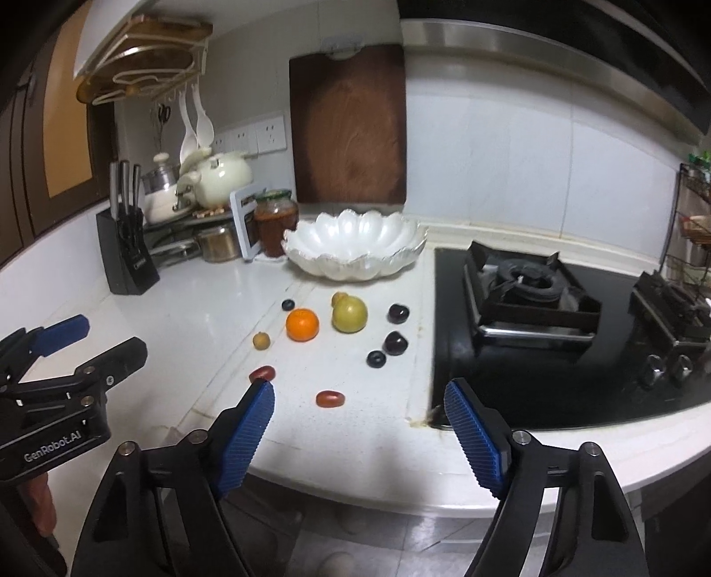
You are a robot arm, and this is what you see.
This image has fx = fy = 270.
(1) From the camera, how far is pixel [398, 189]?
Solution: Pixel [398, 189] sits about 0.566 m away.
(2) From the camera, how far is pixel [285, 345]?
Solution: Pixel [285, 345] sits about 0.355 m away.
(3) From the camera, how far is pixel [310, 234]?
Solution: Pixel [310, 234] sits about 0.592 m away.
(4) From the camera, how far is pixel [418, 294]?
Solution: Pixel [418, 294] sits about 0.443 m away.
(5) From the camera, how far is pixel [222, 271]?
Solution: Pixel [222, 271] sits about 0.572 m away.
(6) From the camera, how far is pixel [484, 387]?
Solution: Pixel [484, 387] sits about 0.266 m away.
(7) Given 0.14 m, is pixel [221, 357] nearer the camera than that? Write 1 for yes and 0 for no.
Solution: 0
